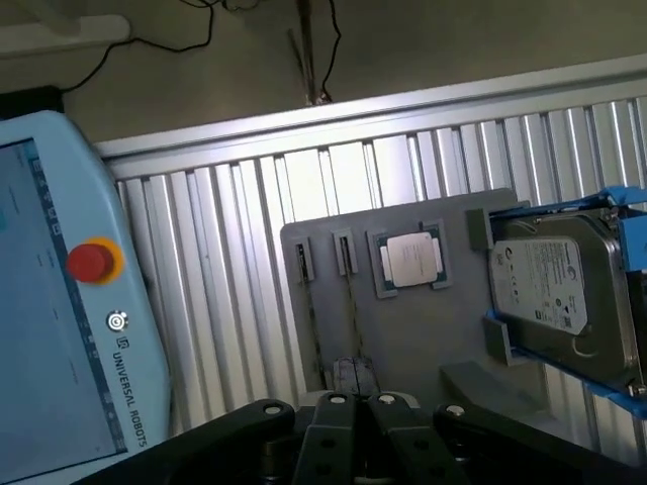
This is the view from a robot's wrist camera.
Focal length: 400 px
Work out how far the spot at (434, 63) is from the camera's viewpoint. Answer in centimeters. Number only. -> 119.9
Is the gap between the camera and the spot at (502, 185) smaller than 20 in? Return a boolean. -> true
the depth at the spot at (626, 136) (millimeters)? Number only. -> 355
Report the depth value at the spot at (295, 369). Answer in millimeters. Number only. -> 353
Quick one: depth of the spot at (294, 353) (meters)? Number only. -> 0.352
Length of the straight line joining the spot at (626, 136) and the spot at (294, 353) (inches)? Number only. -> 14.0
